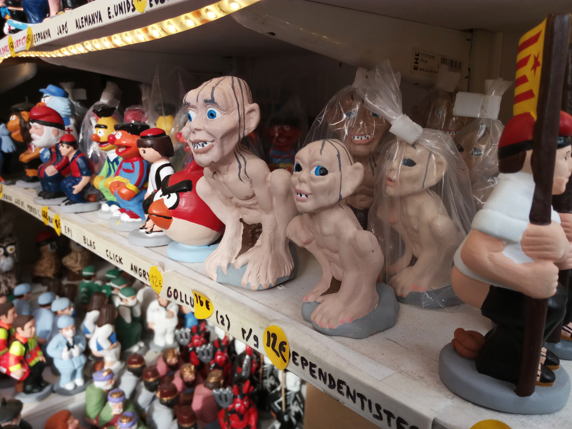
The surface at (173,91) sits 683 millimetres from the camera.
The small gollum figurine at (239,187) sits 478 millimetres from the camera.
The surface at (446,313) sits 424 millimetres from the camera.
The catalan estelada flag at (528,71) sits 306 millimetres from the camera.
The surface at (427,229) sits 438 millimetres from the camera.
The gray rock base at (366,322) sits 397 millimetres from the camera.
